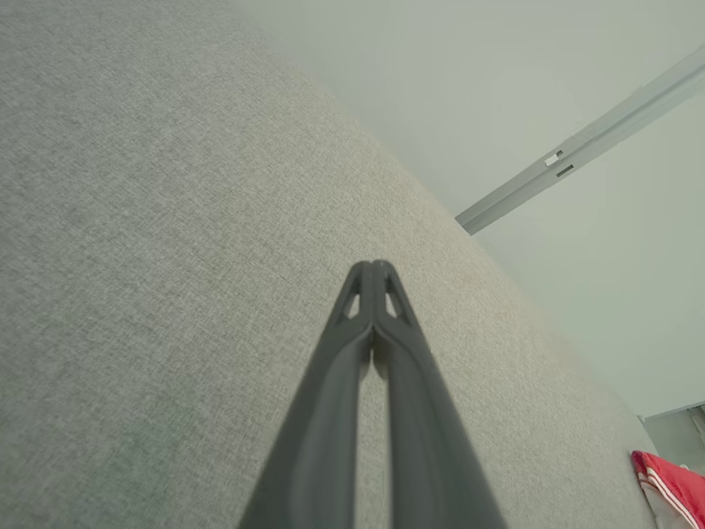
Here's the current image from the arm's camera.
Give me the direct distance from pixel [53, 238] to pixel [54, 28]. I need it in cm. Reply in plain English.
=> Taking depth into account, pixel [53, 238] and pixel [54, 28] are 13cm apart.
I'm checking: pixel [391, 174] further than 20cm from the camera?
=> Yes
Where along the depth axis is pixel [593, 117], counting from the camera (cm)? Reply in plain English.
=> Pixel [593, 117] sits 59cm from the camera.
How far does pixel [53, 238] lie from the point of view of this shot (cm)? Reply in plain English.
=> The distance between the camera and pixel [53, 238] comes out to 13cm.
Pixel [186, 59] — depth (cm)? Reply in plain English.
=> In this image, the depth of pixel [186, 59] is roughly 24cm.
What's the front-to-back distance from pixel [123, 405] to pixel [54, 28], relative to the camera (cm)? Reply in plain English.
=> Relative to pixel [123, 405], pixel [54, 28] is further back by 5cm.
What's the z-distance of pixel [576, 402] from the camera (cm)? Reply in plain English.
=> Looking through the camera, pixel [576, 402] is about 38cm away.
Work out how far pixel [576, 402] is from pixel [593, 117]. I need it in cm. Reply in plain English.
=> Pixel [576, 402] and pixel [593, 117] are 49cm apart.
